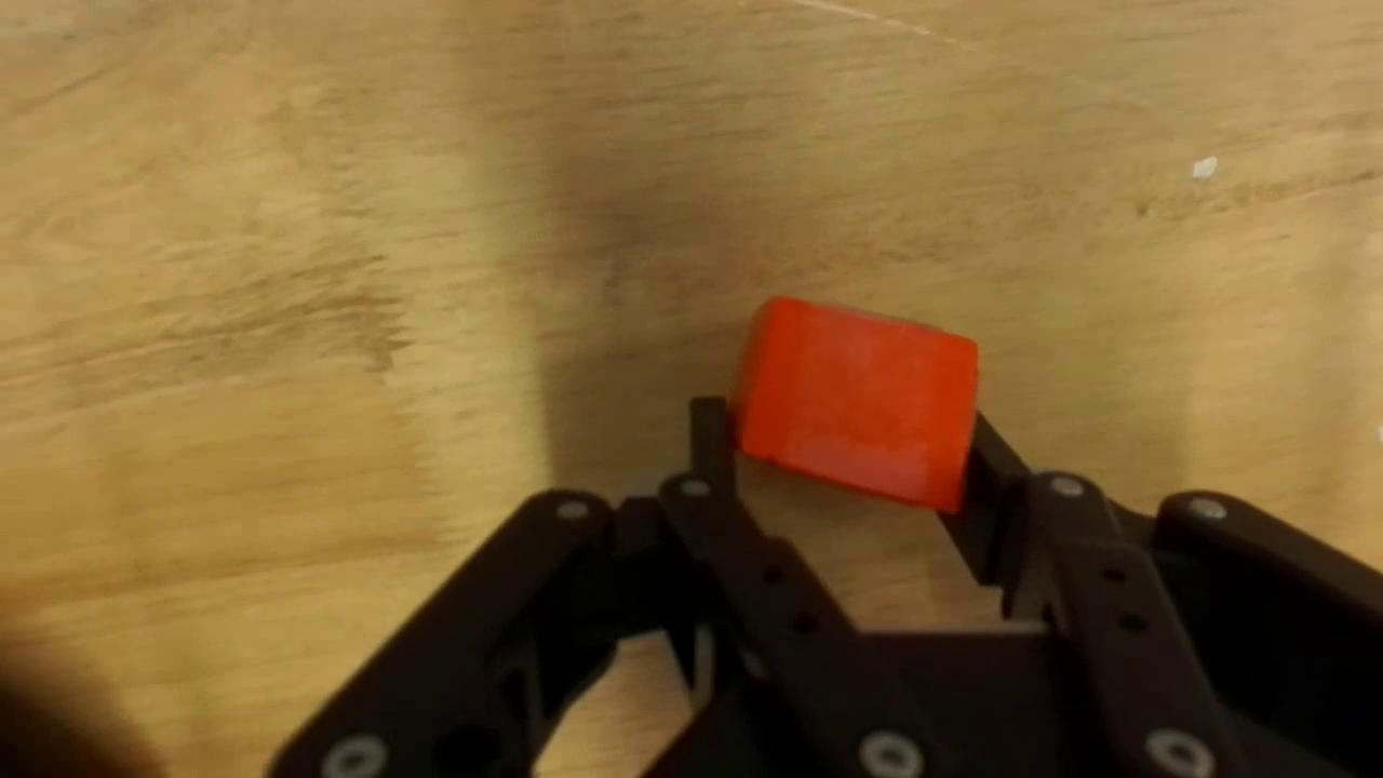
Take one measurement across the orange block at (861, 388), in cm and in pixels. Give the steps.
Physical size ~ 3.1 cm
Opposite edges: (839, 483), (879, 316)
Size in pixels = sqrt((879 - 839)**2 + (483 - 316)**2) = 172 px
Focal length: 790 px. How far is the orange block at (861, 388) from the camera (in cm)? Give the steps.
Depth = focal length * physical size / size in pixels = 790 * 3.1 / 172 = 14.2 cm
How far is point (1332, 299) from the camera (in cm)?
17.2
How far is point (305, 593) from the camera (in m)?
0.19
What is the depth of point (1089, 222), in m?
0.17
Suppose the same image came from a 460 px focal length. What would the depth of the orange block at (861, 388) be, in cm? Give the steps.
Depth = focal length * physical size / size in pixels = 460 * 3.1 / 172 = 8.3 cm
